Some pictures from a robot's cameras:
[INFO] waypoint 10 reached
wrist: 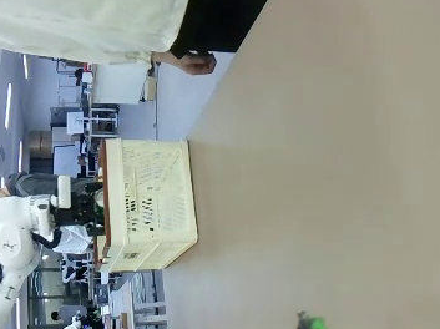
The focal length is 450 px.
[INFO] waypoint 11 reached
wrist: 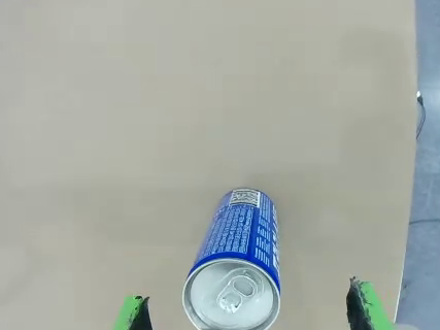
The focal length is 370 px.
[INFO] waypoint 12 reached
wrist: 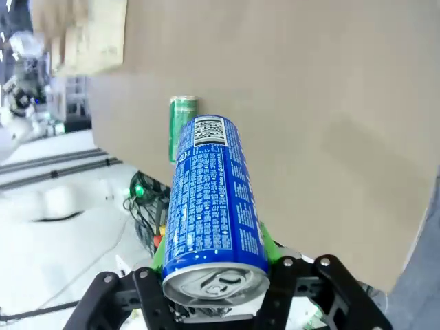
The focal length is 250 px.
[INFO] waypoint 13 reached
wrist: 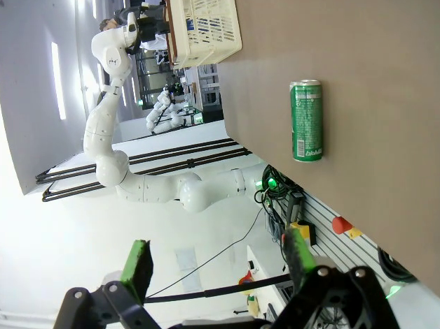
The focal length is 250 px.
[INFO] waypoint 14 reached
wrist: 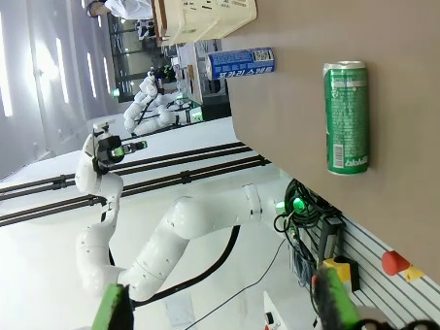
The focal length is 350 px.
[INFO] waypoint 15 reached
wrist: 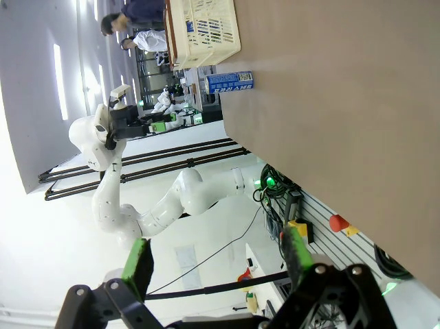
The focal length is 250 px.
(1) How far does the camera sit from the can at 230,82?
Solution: 66.0 centimetres.
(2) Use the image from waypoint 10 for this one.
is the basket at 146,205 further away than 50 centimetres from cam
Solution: Yes.
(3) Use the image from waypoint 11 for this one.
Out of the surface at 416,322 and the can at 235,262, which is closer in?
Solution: The can at 235,262.
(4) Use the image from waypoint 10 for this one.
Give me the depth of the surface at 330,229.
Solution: 52.0 centimetres.
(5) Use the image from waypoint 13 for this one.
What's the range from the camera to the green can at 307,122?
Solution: 39.5 centimetres.
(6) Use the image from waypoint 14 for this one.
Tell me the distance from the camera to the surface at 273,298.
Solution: 120.6 centimetres.
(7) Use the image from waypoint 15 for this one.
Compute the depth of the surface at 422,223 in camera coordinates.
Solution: 21.7 centimetres.
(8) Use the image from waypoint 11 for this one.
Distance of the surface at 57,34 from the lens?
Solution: 31.1 centimetres.
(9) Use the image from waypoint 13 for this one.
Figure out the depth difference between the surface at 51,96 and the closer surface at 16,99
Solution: 74.5 centimetres.
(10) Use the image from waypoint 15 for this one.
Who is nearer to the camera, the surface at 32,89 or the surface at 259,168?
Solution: The surface at 259,168.
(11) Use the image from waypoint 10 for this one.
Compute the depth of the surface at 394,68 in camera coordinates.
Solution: 42.0 centimetres.
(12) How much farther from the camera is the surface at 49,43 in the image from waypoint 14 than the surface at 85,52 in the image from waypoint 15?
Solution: 56.9 centimetres.
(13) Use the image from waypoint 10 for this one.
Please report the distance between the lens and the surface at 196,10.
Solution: 85.1 centimetres.
